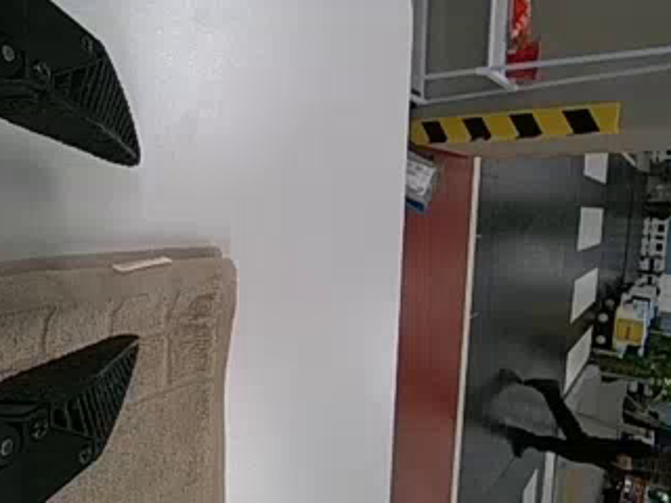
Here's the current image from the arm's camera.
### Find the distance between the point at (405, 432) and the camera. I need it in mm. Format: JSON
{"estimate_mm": 2495}

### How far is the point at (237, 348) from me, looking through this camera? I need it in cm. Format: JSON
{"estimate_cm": 28.9}

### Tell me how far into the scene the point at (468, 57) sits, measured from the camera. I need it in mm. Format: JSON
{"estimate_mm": 1870}

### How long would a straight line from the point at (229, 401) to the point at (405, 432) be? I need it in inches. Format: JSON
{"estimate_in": 95.4}

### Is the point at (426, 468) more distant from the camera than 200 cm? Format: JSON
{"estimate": true}

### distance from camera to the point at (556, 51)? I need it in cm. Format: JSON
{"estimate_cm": 170.3}

